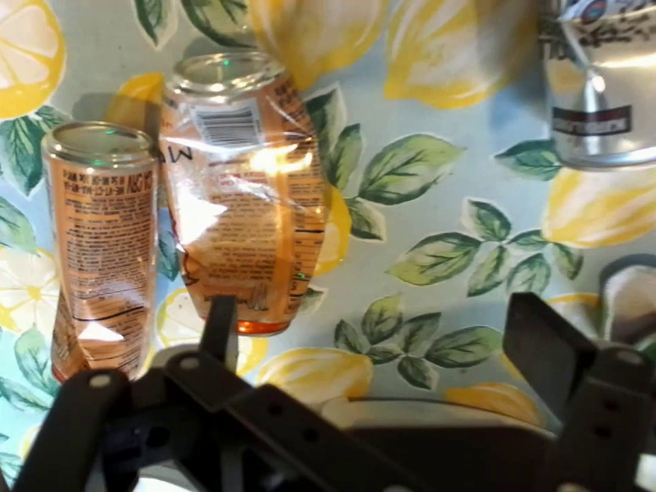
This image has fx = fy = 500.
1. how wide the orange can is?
~3.3 inches
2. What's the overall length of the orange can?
~5.9 inches
